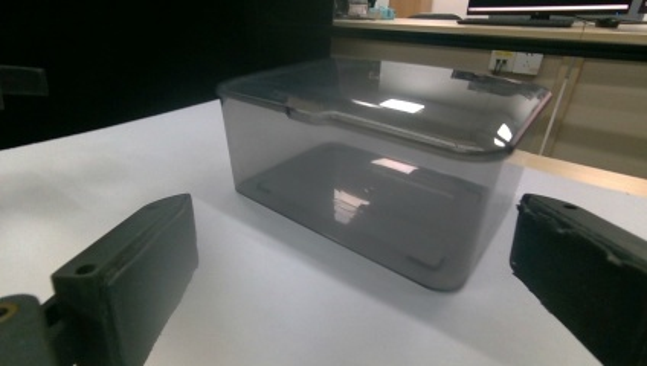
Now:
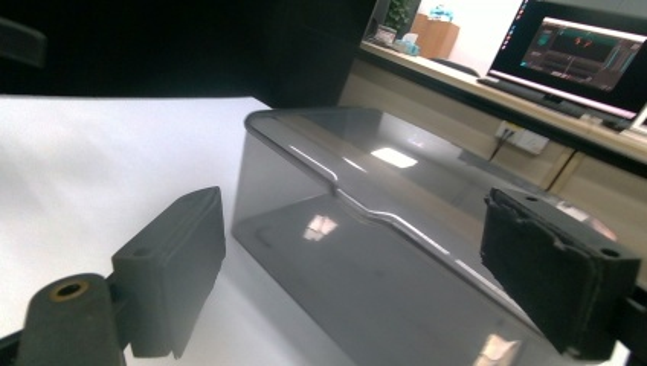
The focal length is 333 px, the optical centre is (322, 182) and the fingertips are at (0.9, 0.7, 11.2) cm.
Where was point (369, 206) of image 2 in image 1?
[315, 111]
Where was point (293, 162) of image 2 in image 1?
[258, 103]
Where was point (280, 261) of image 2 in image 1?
[278, 197]
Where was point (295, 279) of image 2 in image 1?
[294, 207]
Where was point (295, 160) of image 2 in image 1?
[257, 101]
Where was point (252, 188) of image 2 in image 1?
[240, 142]
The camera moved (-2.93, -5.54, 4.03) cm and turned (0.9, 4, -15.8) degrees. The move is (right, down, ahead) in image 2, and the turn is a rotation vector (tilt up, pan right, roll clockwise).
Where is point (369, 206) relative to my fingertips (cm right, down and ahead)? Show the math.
Match in image 1: (315, 111)
Lens distortion: small
With the camera's turn undone = (315, 111) rotated by (-0.9, -4, 15.8) degrees = (311, 114)
Shift in y = 114 - 206 = -92 px
Pixels from centre = 114 - 182 = -68 px
Depth = (focal length * move down - pixels from centre * move ahead) / shift = (333 * (-5.54) - (-68) * 4.03) / (-92) = (-1844.82 - (-274.04)) / (-92) = -1570.78 / (-92) = 17.1 cm
Right of the camera = (x - centre x) * depth / focal length = (369 - 322) * 17.1 / 333 = 2.4 cm
Down from the camera = (y - centre y) * depth / focal length = (206 - 182) * 17.1 / 333 = 1.2 cm
From the fingertips = (right, down, depth) - fingertips = (2.4, 1.2, 17.1) - (0.9, 0.7, 11.2) = (1.5, 0.5, 5.9) cm
Between the fingers? no
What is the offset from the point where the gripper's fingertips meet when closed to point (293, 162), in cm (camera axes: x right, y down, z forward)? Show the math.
Match in image 1: (258, 103)
Lens distortion: small
With the camera's turn undone = (258, 103) rotated by (-0.9, -4, 15.8) degrees = (258, 90)
Shift in y = 90 - 162 = -72 px
Pixels from centre = 90 - 182 = -92 px
Depth = (focal length * move down - pixels from centre * move ahead) / shift = (333 * (-5.54) - (-92) * 4.03) / (-72) = (-1844.82 - (-370.76)) / (-72) = -1474.06 / (-72) = 20.5 cm
Right of the camera = (x - centre x) * depth / focal length = (293 - 322) * 20.5 / 333 = -1.8 cm
Down from the camera = (y - centre y) * depth / focal length = (162 - 182) * 20.5 / 333 = -1.2 cm
From the fingertips = (right, down, depth) - fingertips = (-1.8, -1.2, 20.5) - (0.9, 0.7, 11.2) = (-2.7, -1.9, 9.3) cm
Between the fingers? no
